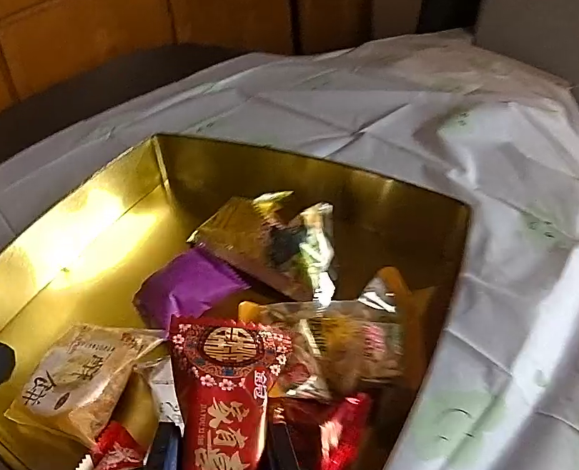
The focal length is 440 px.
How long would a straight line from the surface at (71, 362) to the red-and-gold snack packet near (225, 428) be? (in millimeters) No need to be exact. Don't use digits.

One hundred sixty-one millimetres.

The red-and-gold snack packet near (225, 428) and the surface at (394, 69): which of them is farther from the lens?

The surface at (394, 69).

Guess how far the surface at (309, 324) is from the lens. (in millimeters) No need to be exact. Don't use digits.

Two hundred twenty-three millimetres.

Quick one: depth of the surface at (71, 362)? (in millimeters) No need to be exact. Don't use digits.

Two hundred twenty millimetres.

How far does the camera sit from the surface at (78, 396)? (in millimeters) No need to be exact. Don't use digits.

One hundred ninety-six millimetres.

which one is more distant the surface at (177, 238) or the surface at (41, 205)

The surface at (41, 205).

